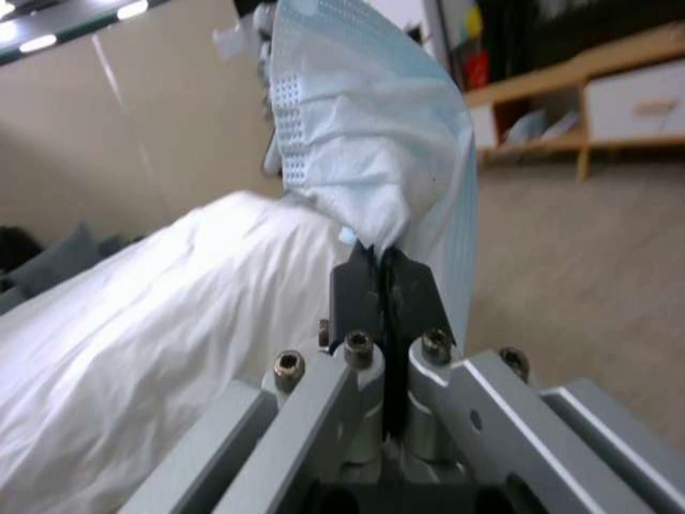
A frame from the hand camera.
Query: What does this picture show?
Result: The picture shows a two-fingered gripper grasping a disposable face mask in an indoor space with white fabric on the left and a wood-and-white cabinet in the background.
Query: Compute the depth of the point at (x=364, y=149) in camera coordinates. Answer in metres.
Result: That's 0.132 m.
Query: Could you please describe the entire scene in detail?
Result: A grey and black mechanical gripper in the foreground pinches a pale blue and white disposable face mask. To the left is a large expanse of wrinkled white fabric, with grey cushion-like shapes and a beige wall beyond it. To the right, a low wooden cabinet with white fronts stands on a beige floor in the blurred background.
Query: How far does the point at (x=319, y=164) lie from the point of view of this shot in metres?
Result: Looks like 0.135 m.
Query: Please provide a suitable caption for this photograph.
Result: A robotic gripper holds a light blue and white disposable face mask beside a surface covered in white fabric.
